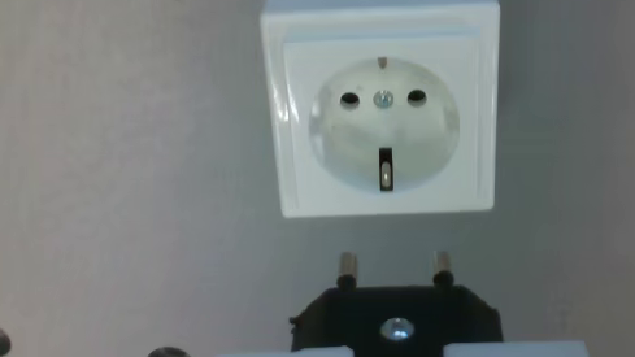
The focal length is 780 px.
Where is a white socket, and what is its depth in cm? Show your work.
Location: (381, 46)
Edges: (269, 89), (496, 81)
Span in pixels = sqrt((496 - 269)**2 + (89 - 81)**2) = 227 px
Real span ~ 5.9 cm
Distance from the camera = focal length * real span / span in pixels = 780 * 5.9 / 227 = 20.3 cm
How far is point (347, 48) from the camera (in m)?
0.20
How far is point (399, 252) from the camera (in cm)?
28.9
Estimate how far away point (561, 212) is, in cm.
28.1
